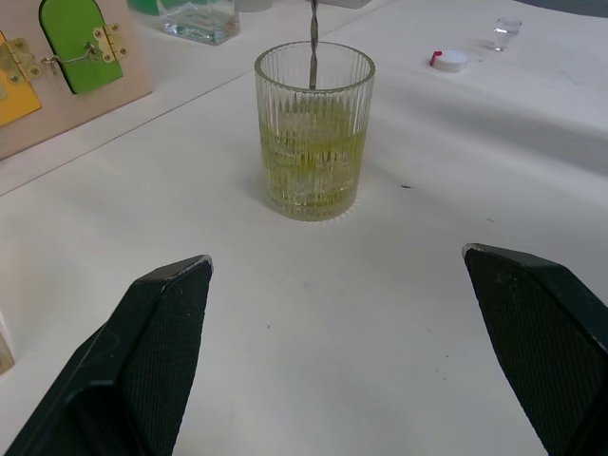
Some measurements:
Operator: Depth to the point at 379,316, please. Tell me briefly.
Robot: 20.3 cm.
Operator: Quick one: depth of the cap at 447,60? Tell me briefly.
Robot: That's 40.2 cm.
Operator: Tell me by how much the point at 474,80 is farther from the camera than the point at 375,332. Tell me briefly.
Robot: My estimate is 19.8 cm.
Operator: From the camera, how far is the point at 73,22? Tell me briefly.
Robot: 28.1 cm.
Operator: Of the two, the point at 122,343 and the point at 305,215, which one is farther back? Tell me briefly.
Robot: The point at 305,215 sits farther back.
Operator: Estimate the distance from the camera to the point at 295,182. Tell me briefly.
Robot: The camera is 24.5 cm from the point at 295,182.
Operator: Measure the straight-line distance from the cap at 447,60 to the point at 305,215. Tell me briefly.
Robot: Approximately 27.6 cm.
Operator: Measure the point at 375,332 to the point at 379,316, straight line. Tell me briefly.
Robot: Roughly 1.0 cm in a straight line.
